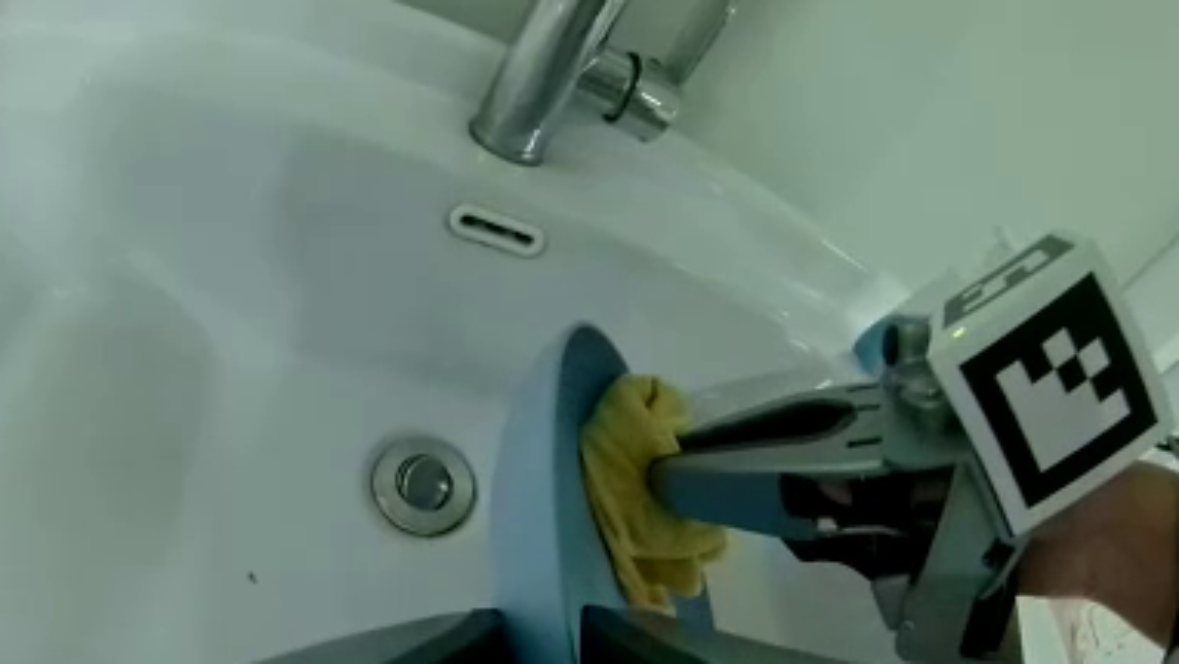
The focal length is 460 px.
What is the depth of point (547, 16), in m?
0.195
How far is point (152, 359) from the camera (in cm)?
22.1
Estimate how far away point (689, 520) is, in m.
0.202
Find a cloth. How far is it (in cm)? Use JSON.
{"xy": [662, 557], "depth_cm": 19.9}
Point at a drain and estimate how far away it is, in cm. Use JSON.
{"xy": [421, 480], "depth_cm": 26.6}
